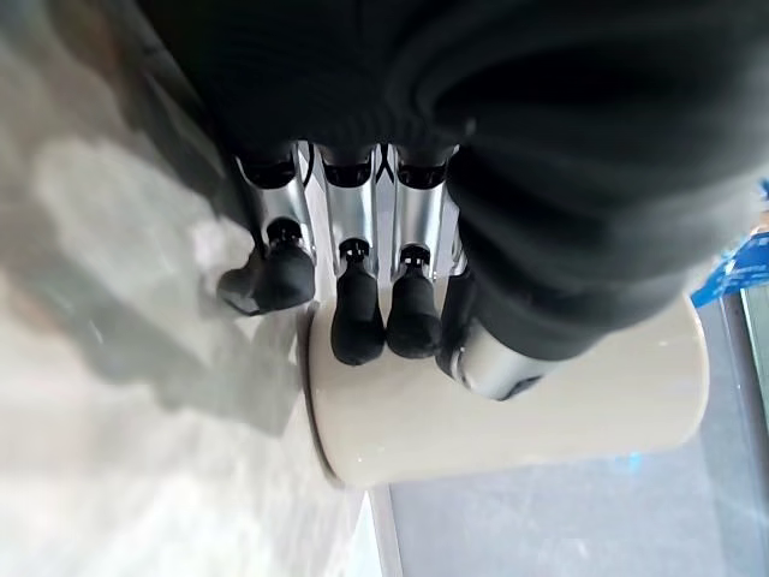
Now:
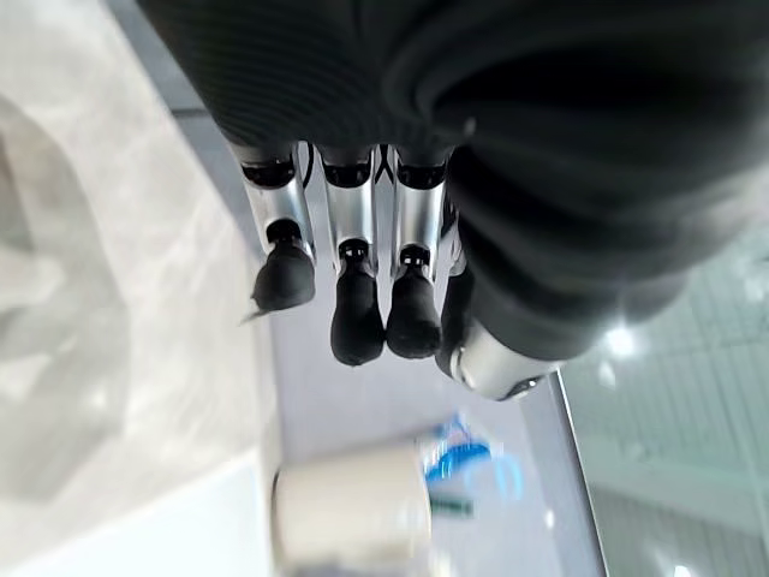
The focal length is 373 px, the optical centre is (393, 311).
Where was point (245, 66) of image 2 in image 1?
on the gripper
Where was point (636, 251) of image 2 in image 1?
on the gripper
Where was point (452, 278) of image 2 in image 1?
on the gripper
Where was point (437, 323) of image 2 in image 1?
on the gripper
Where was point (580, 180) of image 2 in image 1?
on the gripper
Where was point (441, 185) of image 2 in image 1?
on the gripper
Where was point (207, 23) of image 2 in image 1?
on the gripper
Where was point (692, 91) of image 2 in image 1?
on the gripper
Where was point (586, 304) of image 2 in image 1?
on the gripper
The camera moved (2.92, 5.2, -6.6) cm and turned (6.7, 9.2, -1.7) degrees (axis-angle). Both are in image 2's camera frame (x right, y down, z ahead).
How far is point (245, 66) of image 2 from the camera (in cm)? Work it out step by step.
Same point in image 1: it moves with the camera, so can't triangulate
Estimated depth ≈ 6.8 cm
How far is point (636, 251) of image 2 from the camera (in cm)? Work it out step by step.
Same point in image 1: it moves with the camera, so can't triangulate
Estimated depth ≈ 6.5 cm
